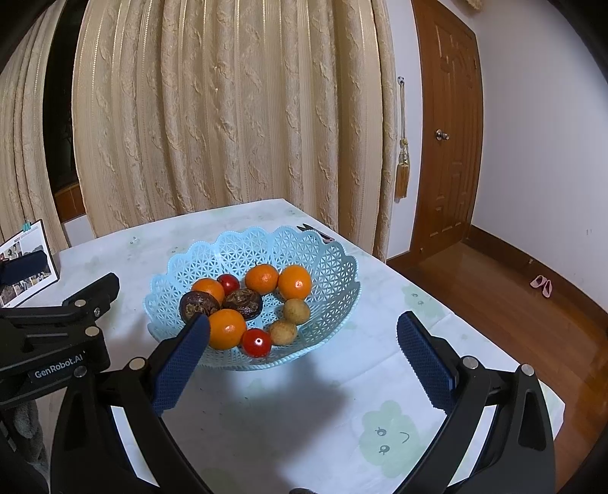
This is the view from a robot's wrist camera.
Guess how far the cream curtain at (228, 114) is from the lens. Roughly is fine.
0.57 m
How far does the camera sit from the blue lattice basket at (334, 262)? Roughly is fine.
0.26 m
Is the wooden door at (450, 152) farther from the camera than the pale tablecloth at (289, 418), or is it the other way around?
the wooden door
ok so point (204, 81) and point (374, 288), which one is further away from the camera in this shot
point (204, 81)
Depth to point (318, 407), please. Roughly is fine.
0.15 m
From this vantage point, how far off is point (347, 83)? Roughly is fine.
0.71 m
